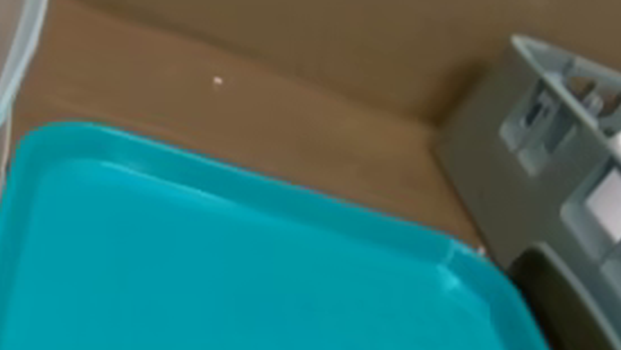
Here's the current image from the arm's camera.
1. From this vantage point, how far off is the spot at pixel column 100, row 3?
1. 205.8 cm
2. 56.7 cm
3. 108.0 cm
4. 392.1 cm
2
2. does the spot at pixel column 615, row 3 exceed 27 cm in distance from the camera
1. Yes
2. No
1
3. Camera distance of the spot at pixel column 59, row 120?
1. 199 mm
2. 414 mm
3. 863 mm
2
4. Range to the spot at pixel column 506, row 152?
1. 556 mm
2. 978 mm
1
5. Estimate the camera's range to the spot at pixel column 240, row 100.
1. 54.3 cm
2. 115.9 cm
1
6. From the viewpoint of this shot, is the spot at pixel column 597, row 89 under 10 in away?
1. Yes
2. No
2
